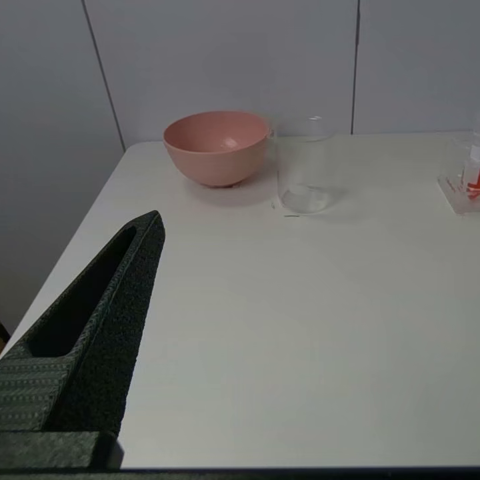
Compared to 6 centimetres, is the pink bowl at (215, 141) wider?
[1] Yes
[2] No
1
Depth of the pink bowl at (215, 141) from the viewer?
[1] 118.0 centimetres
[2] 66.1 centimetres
2
